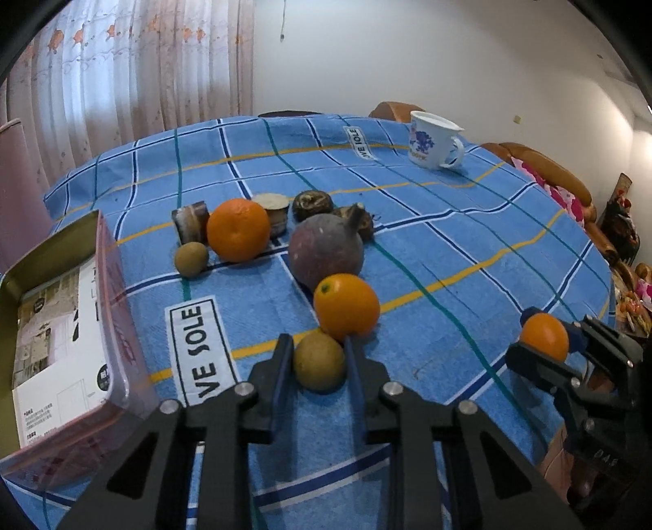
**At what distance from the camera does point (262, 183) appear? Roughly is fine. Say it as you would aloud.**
eleven inches

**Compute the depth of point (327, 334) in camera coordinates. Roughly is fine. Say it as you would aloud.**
five inches

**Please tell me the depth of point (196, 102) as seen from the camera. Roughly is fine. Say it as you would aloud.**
forty-eight inches

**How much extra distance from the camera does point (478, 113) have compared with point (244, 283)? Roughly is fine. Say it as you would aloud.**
sixty-six inches

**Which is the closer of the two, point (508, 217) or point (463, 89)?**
point (508, 217)

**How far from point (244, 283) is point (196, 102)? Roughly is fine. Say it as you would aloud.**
seventy inches

